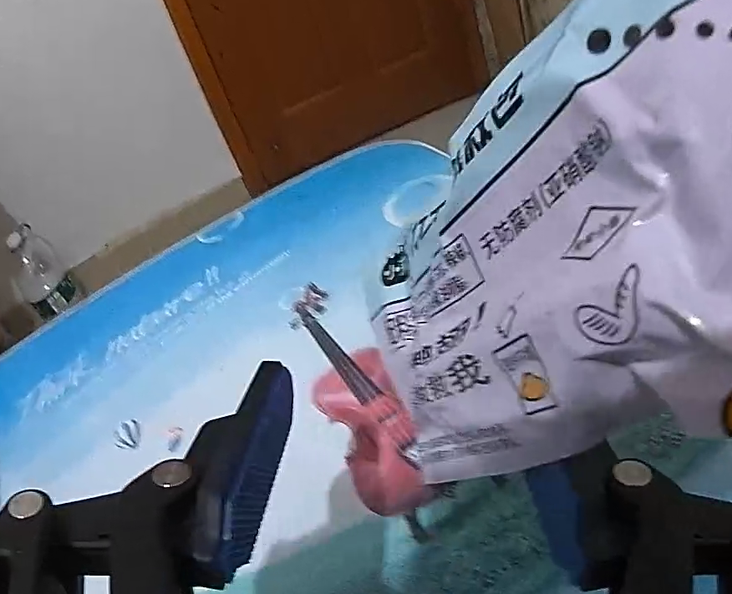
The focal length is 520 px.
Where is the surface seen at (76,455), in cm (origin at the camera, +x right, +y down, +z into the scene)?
(-14.6, 8.4, 22.3)

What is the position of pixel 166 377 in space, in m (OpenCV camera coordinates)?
(-0.101, 0.042, 0.247)

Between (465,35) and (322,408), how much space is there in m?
1.66

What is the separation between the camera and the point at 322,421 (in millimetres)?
198

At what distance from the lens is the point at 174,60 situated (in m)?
1.28

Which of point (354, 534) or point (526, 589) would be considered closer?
point (526, 589)

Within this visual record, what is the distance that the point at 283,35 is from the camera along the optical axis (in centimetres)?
134.6

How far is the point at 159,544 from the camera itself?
0.07 m

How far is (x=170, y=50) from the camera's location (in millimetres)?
1261

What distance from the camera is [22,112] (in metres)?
1.17

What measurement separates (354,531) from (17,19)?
1.52m

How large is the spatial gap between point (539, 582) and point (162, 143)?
153.2cm

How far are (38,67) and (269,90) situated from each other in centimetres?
70.8

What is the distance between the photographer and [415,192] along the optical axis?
300 mm

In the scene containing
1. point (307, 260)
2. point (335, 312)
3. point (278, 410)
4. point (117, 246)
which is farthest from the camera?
point (117, 246)

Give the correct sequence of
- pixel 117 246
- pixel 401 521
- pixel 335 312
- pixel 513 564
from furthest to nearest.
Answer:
pixel 117 246 > pixel 335 312 > pixel 401 521 > pixel 513 564

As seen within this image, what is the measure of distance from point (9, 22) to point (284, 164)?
97.6cm

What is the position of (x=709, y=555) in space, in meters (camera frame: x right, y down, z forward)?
(0.055, 0.045, 0.063)

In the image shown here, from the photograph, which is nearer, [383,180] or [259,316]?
[259,316]

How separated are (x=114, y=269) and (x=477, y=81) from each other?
1386 mm

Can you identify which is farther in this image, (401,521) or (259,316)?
(259,316)

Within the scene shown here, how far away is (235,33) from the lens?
1291 mm

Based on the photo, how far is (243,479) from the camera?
3.38 inches
